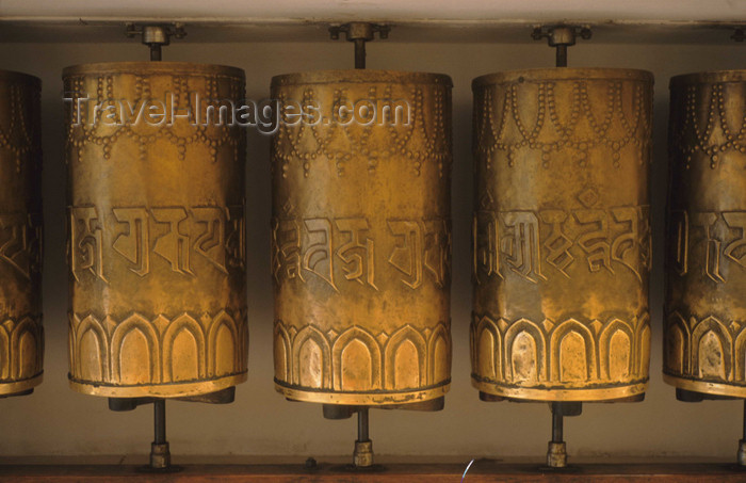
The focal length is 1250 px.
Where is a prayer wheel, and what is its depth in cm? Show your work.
Location: (361, 237)
Endpoints: (361, 70), (365, 438)
Apparent span = √((365 − 361)² + (438 − 70)²) = 368 px
True span ≈ 41.7 cm
Depth = focal length × true span / apparent span = 1250 × 41.7 / 368 = 141.6 cm
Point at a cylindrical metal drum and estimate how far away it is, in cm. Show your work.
Location: (156, 228)
Endpoints: (152, 65), (159, 395)
Apparent span = √((159 − 152)² + (395 − 65)²) = 330 px
True span ≈ 37.1 cm
Depth = focal length × true span / apparent span = 1250 × 37.1 / 330 = 140.5 cm
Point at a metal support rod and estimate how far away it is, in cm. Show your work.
Location: (160, 437)
Endpoints: (159, 399), (160, 469)
Apparent span = √((160 − 159)² + (469 − 399)²) = 70 px
True span ≈ 8.6 cm
Depth = focal length × true span / apparent span = 1250 × 8.6 / 70 = 153.6 cm
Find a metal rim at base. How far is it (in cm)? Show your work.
Location: (159, 389)
Endpoints: (74, 389), (246, 376)
Apparent span = √((246 − 74)² + (389 − 376)²) = 172 px
True span ≈ 19.5 cm
Depth = focal length × true span / apparent span = 1250 × 19.5 / 172 = 141.7 cm
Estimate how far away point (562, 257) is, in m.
1.412
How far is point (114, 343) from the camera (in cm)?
140.7
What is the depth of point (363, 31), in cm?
147.6
